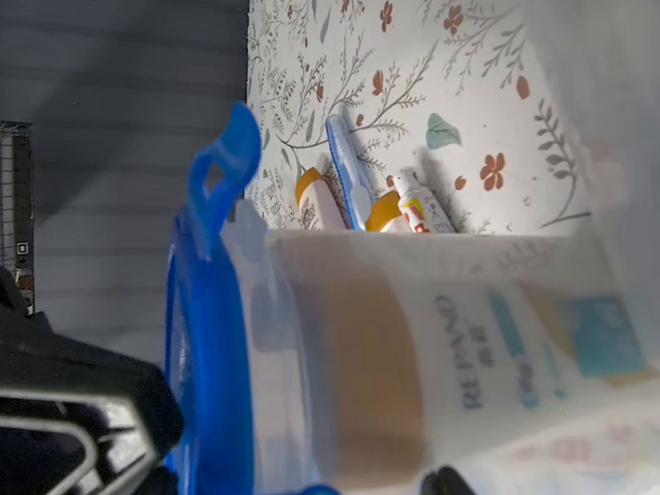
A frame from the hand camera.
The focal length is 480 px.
Judging by eye, point (470, 52) is 238mm from the camera.
Seen from the camera, point (161, 63) lies at a depth of 678mm.
The 3D distance between point (470, 52) and point (223, 472) comes to 219mm.
Going straight from point (161, 63) to point (54, 60) covers 141mm.
